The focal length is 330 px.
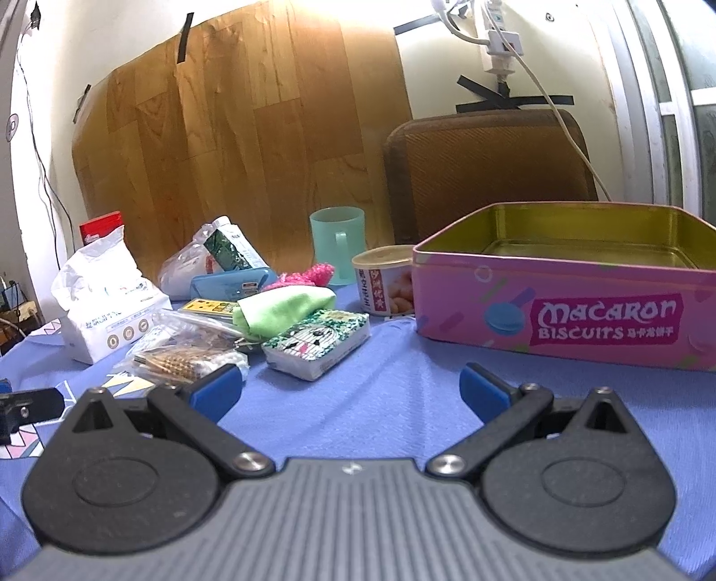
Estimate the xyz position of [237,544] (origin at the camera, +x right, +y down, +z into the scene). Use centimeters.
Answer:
(-1.6, 3.7, 3.5)

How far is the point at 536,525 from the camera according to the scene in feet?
0.116

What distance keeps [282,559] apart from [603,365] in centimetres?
22.7

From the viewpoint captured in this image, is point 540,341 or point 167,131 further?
point 167,131

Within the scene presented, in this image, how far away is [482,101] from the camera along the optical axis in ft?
1.519

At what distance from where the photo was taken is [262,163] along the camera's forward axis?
553 mm

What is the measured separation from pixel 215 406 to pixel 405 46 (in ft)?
1.930

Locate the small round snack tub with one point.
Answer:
(385, 286)

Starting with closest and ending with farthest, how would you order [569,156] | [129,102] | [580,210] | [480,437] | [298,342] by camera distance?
[480,437]
[298,342]
[580,210]
[569,156]
[129,102]

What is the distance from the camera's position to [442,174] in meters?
0.487

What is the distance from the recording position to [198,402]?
0.093 meters

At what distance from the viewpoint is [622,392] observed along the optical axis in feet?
0.468

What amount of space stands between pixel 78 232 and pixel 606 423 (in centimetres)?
99.2

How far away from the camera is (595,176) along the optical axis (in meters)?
0.389

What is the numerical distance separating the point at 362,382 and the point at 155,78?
2.312 ft

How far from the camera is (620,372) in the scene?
0.159 meters

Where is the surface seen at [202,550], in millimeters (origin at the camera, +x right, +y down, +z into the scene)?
(-21, 37, 33)

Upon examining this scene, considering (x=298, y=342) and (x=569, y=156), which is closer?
(x=298, y=342)
